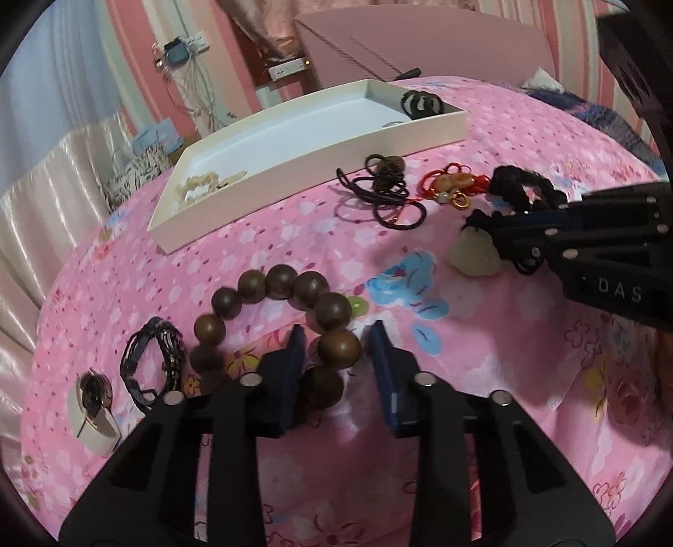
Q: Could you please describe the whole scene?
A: A black gripper reaches over a bed with a pink floral cover, its jaws on either side of a string of brown beads. Several other bracelets and cords lie nearby, along with a shallow white tray. Behind the bed are a striped wall with electrical sockets and a pale, shiny curtain.
Q: Report the depth value at the pink floral bedspread seen at (484, 379). Measure in metres. Return JSON.
A: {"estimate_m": 0.09}
Q: Distance from the point at (278, 123) to the pink floral bedspread seen at (484, 379) (metres)? Return JSON.
A: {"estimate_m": 0.41}
Q: I'd like to know the distance between the point at (371, 374) and the point at (394, 258). Measure in metres. Return JSON.
A: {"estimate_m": 0.07}
Q: Quick check: how far is the point at (502, 329) from the point at (308, 348) (metres)? Return JSON.
A: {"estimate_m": 0.09}
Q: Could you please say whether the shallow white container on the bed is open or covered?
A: The shallow white container is open at the top.
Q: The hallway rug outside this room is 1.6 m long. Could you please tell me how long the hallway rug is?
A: The hallway rug is 1.6 m long.
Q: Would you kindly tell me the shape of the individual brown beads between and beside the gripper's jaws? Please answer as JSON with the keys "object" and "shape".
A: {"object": "brown beads", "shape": "round"}
